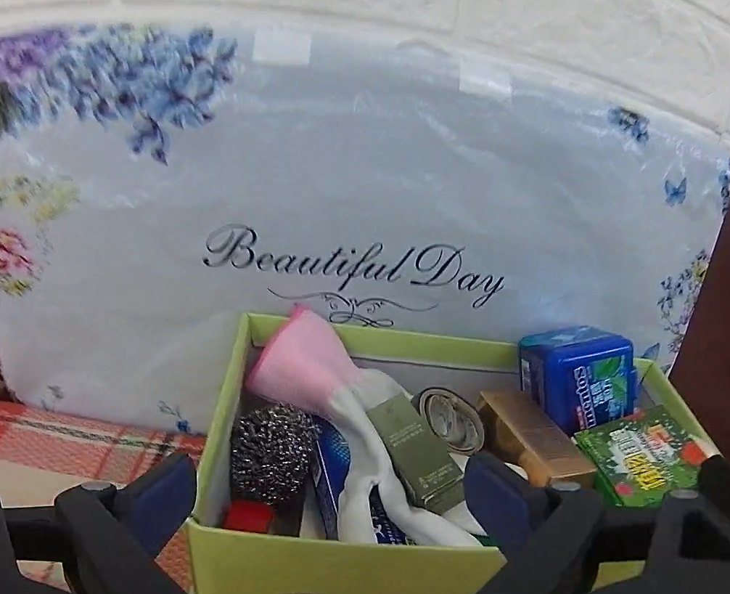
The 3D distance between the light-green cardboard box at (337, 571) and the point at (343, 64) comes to 23.1 cm.
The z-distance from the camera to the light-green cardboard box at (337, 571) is 18.1 cm.
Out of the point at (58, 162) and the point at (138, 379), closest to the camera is the point at (58, 162).
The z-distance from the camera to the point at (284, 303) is 30.7 cm.
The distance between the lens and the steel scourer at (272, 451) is 23.9 cm.
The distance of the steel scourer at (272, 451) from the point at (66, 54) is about 23.5 cm.
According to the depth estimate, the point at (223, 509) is 22.1 cm from the camera.
